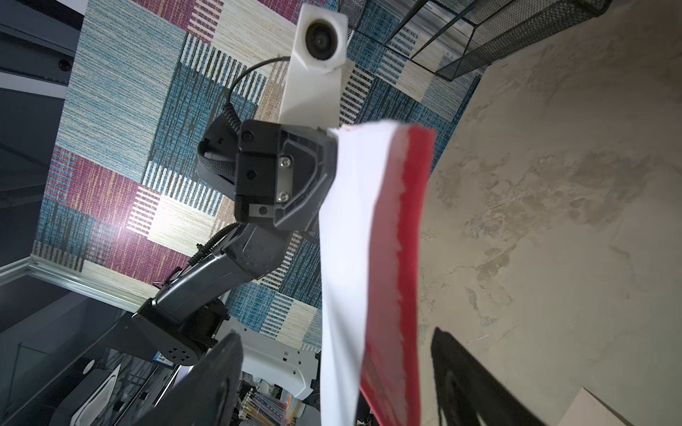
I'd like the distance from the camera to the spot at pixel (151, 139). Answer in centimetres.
64.5 cm
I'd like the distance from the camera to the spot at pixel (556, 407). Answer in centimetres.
23.0 cm
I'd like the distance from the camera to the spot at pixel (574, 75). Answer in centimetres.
35.8 cm
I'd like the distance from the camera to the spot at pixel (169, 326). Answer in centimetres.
35.4 cm
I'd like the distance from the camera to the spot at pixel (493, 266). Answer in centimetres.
35.6 cm
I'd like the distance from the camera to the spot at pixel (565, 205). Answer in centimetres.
29.6 cm
